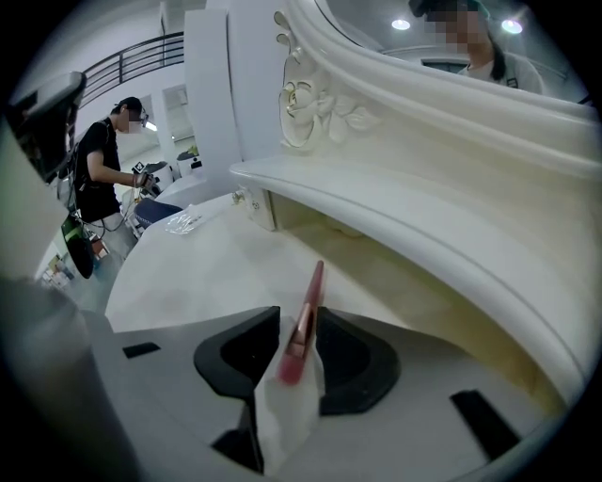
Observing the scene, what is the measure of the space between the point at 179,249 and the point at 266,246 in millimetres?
165

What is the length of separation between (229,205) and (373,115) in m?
0.327

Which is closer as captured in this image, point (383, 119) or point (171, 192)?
point (383, 119)

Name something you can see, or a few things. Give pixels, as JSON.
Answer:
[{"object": "mirror", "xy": [423, 104]}]

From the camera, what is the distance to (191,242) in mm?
212

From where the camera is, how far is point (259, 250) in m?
0.180

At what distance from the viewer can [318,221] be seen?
22.2cm

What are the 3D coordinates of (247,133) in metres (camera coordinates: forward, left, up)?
(0.558, 0.254, 0.498)

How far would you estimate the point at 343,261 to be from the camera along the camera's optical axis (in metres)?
0.153

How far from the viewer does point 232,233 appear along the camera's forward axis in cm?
21.8

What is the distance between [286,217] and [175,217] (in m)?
0.338

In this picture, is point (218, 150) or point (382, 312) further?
point (218, 150)

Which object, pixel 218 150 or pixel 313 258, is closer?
pixel 313 258

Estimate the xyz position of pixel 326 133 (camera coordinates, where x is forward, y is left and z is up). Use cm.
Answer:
(18.3, -3.8, 15.9)

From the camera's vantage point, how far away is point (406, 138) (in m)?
0.107

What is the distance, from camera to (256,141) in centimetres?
51.7

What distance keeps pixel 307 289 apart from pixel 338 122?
21.5 cm

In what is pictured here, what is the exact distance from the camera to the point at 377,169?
136 millimetres
